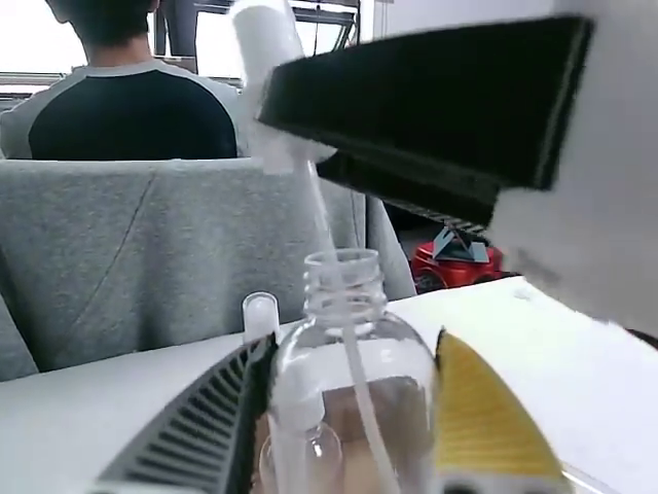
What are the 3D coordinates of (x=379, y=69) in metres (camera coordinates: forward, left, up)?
(0.089, -0.009, 0.034)

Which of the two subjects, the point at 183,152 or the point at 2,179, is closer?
the point at 2,179

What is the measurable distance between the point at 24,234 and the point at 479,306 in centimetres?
49.4

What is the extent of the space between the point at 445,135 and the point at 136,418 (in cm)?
37.5

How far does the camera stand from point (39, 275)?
0.45m

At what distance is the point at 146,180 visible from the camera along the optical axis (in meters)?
0.45

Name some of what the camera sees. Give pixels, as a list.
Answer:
- clear bottle (343, 361)

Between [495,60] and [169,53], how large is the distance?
2214mm

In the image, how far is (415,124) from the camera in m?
0.09

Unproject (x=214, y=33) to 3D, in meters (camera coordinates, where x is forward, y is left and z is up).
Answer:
(2.110, 0.525, 0.971)

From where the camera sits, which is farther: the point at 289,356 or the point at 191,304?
the point at 191,304

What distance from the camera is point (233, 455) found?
86 millimetres

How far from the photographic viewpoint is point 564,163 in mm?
70

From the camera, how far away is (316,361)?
10.7cm

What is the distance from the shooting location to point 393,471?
103mm

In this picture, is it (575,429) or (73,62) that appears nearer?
(575,429)

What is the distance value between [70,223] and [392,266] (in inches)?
14.60

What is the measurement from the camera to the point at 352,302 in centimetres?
10.9
